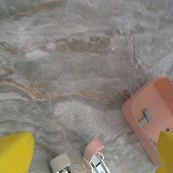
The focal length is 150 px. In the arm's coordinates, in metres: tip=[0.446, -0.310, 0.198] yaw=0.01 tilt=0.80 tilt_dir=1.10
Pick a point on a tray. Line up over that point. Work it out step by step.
Tray: pixel (168, 104)
Spot straight below the gripper: (49, 127)
Error right in the picture ~ 0.275 m
Error up in the picture ~ 0.050 m
Picture right, in the arm's axes = (cos(yaw), sin(yaw)) = (cos(0.01), sin(0.01)) = (1.000, 0.010)
Picture up, in the arm's axes = (-sin(yaw), cos(yaw)) = (-0.010, 1.000)
Move = error right * picture right + error up * picture up = 0.275 * (1.000, 0.010) + 0.050 * (-0.010, 1.000) = (0.275, 0.053) m
New position = tip + move = (0.446, -0.310) + (0.275, 0.053) = (0.721, -0.257) m
Length of the move = sqrt(0.275**2 + 0.053**2) = 0.280 m
Lined up before the move (within 0.02 m)? 0.280 >= 0.02, so no
